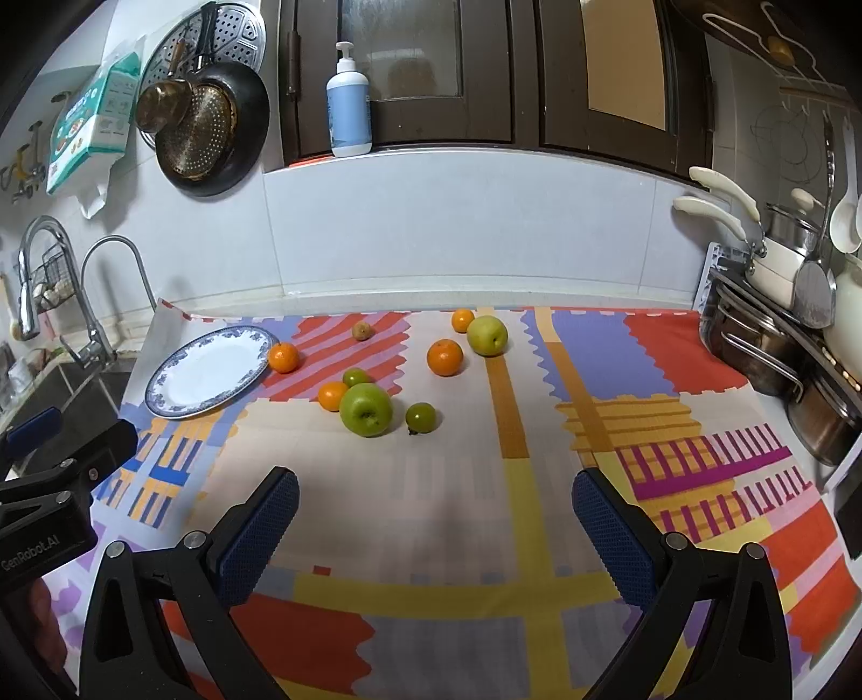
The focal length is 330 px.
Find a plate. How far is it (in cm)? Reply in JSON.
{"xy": [220, 363], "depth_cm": 41.6}
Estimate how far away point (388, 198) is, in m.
0.411
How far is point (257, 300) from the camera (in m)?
0.493
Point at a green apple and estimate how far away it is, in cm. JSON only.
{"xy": [366, 407], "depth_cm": 28.7}
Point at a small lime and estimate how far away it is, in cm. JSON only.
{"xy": [420, 414], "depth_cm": 30.1}
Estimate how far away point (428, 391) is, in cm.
36.1
